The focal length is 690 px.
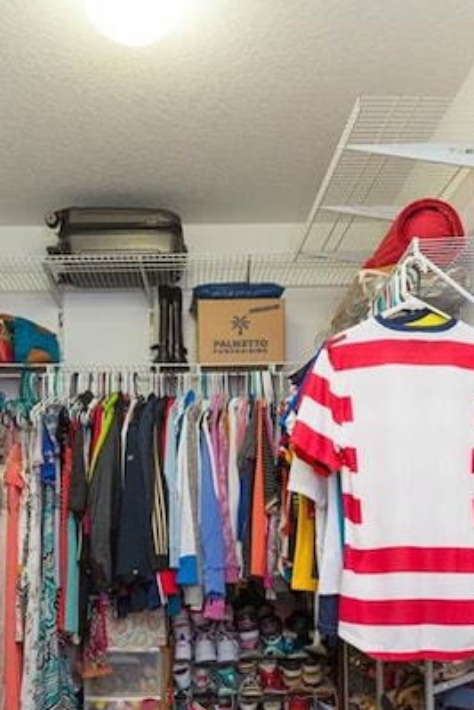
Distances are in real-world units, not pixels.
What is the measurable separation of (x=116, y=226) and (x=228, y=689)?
1.94 m

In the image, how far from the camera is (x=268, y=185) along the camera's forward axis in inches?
122

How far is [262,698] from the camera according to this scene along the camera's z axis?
8.57 ft

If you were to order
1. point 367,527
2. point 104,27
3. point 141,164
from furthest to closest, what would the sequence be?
point 141,164 > point 104,27 > point 367,527

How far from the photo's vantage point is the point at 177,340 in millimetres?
3090

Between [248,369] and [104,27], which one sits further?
[248,369]

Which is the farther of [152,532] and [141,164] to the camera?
[141,164]

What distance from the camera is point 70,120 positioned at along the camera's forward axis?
8.49 feet

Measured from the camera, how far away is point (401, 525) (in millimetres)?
1640

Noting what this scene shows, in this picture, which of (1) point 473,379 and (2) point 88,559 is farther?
(2) point 88,559

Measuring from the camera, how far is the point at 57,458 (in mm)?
2644

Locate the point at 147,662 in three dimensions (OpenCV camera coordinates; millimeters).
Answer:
(-365, 1256, 2576)

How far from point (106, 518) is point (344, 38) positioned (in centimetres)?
167

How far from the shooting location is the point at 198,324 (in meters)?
3.01

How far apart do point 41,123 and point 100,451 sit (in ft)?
3.72

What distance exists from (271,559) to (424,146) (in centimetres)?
137

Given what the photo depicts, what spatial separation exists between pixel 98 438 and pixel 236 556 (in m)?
0.69

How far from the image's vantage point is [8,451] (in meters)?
2.68

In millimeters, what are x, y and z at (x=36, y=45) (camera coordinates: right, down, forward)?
(-591, -844, 2241)

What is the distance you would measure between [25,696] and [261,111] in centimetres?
223

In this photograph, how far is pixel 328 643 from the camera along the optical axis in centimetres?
267

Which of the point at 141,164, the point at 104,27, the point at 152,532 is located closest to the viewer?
the point at 104,27

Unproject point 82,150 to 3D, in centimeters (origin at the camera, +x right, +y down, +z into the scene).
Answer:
(-58, -70, 277)
